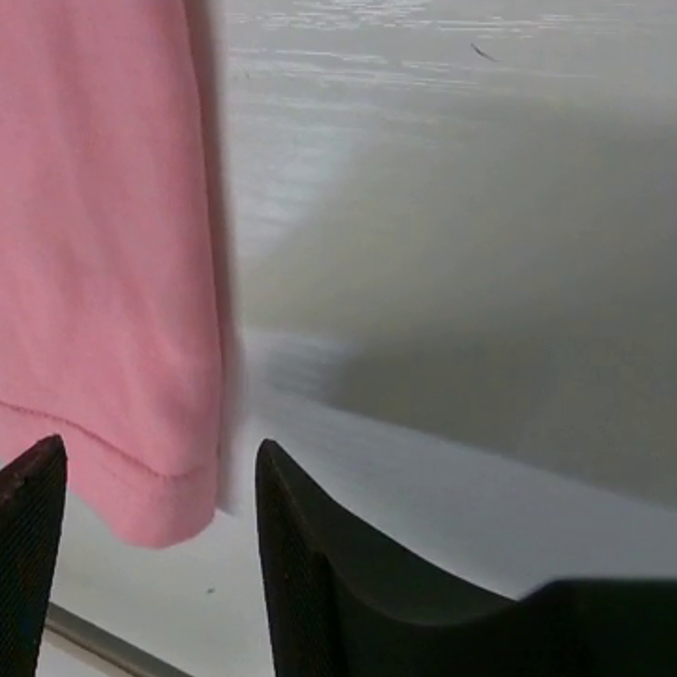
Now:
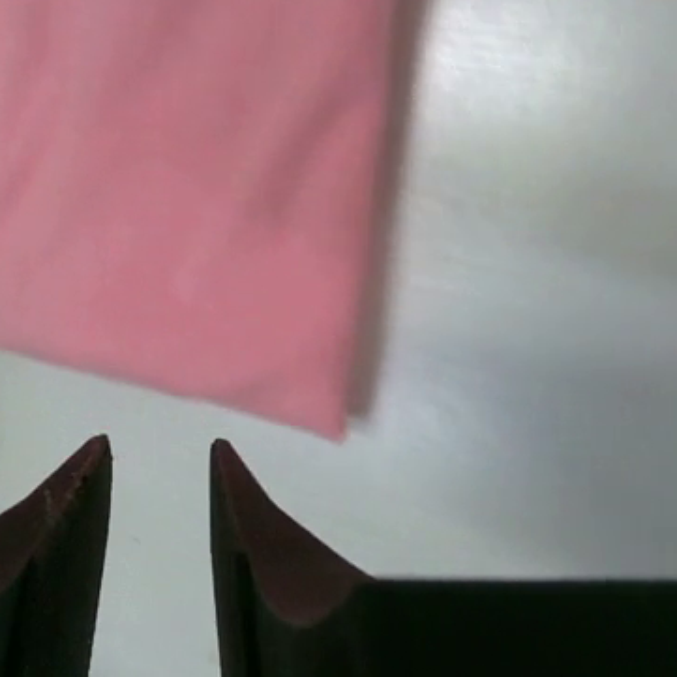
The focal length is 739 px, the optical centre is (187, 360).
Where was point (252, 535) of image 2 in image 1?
on the gripper
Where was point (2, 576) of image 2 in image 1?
on the gripper
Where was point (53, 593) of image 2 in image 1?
on the gripper
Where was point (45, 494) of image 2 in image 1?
on the gripper
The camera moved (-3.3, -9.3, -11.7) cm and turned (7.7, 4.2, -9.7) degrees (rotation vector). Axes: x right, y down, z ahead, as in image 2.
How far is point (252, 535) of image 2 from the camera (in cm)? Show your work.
Same point in image 1: it moves with the camera, so can't triangulate
Depth by eye ≈ 9.7 cm
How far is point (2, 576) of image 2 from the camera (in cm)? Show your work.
Same point in image 1: it moves with the camera, so can't triangulate
Depth by eye ≈ 8.2 cm
